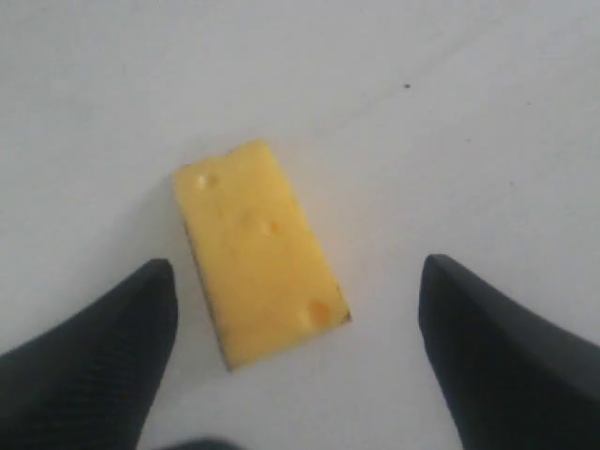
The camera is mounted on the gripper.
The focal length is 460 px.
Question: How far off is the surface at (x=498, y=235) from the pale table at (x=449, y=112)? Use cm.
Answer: 4.8 cm or so.

